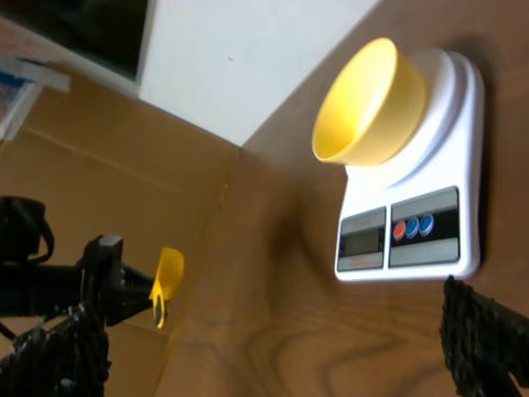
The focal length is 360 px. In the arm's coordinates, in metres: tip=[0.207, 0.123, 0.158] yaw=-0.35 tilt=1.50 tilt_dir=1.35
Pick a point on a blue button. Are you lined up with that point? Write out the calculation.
Blue button: pixel (429, 221)
Going straight down, the gripper lands: right of the image
Error right in the image ≈ -0.008 m
Error up in the image ≈ 0.157 m
Image right, in the arm's axes = (cos(yaw), sin(yaw)) = (cos(-0.35), sin(-0.35)) = (0.939, -0.343)
Image up, in the arm's axes = (-sin(yaw), cos(yaw)) = (0.343, 0.939)
Move = error right × image right + error up × image up = -0.008 × (0.939, -0.343) + 0.157 × (0.343, 0.939) = (0.046, 0.150) m
Target = tip + move = (0.207, 0.123) + (0.046, 0.150) = (0.253, 0.273) m
Length of the move = √(0.046² + 0.150²) = 0.157 m
Lined up (within 0.02 m)? 0.157 ≥ 0.02, so no
